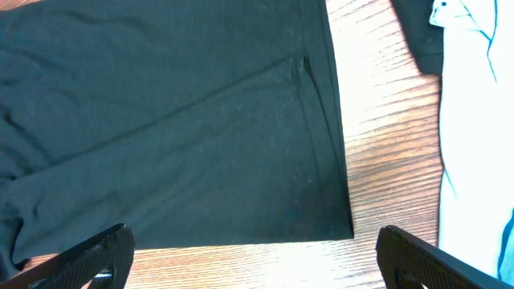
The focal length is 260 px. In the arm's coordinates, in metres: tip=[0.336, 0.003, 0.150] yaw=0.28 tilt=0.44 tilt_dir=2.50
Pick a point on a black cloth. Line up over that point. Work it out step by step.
Black cloth: at (172, 131)
Going straight down, the gripper lands at: (301, 167)
Offset right in the picture ~ -0.143 m
Offset up in the picture ~ 0.032 m
Picture right, in the arm's axes = (cos(yaw), sin(yaw)) = (cos(0.28), sin(0.28)) = (0.961, 0.276)
Picture up, in the arm's axes = (-sin(yaw), cos(yaw)) = (-0.276, 0.961)
Move = offset right * picture right + offset up * picture up = -0.143 * (0.961, 0.276) + 0.032 * (-0.276, 0.961) = (-0.146, -0.009) m
Goal = tip + move = (0.336, 0.003) + (-0.146, -0.009) = (0.190, -0.006) m
Length of the move = sqrt((-0.146)**2 + (-0.009)**2) = 0.146 m
Lined up to begin with (within 0.02 m)? 0.146 >= 0.02, so no
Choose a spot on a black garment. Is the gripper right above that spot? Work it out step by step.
Black garment: at (423, 34)
Going straight down, the gripper lands at: (301, 167)
Offset right in the picture ~ 0.094 m
Offset up in the picture ~ 0.113 m
Picture right, in the arm's axes = (cos(yaw), sin(yaw)) = (cos(0.28), sin(0.28)) = (0.961, 0.276)
Picture up, in the arm's axes = (-sin(yaw), cos(yaw)) = (-0.276, 0.961)
Move = offset right * picture right + offset up * picture up = 0.094 * (0.961, 0.276) + 0.113 * (-0.276, 0.961) = (0.059, 0.135) m
Goal = tip + move = (0.336, 0.003) + (0.059, 0.135) = (0.395, 0.138) m
Length of the move = sqrt(0.059**2 + 0.135**2) = 0.147 m
Lined up (within 0.02 m)? 0.147 >= 0.02, so no
